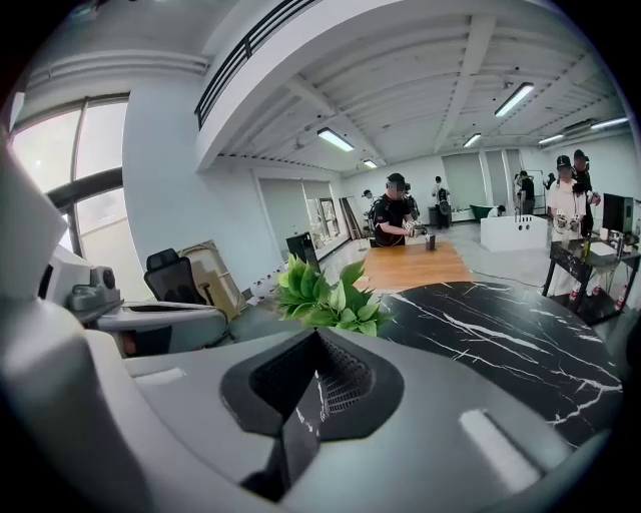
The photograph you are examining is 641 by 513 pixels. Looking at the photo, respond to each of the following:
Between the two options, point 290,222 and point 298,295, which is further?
point 290,222

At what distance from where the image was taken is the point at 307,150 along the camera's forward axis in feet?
10.151

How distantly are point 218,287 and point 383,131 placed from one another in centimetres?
447.8

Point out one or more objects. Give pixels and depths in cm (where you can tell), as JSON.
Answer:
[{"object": "plant", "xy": [326, 297], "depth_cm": 31.8}, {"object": "table", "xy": [501, 331]}]

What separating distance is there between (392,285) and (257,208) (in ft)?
9.285

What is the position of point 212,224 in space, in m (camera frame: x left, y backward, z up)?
(1.762, -2.177, 0.479)

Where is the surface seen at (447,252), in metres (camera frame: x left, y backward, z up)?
(-1.256, -1.230, 0.009)

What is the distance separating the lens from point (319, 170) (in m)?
4.680

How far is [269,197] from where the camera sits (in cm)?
327.6

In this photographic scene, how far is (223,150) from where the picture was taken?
6.534ft

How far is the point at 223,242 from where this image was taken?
233.1 centimetres

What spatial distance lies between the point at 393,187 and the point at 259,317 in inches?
95.57

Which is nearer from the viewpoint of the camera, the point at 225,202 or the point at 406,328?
the point at 406,328

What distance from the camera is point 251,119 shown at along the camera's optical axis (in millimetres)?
1520

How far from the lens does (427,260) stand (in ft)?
4.059

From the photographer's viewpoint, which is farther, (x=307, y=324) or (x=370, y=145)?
(x=370, y=145)

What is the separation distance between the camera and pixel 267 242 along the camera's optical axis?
3085 millimetres

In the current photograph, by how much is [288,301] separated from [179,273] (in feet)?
5.609
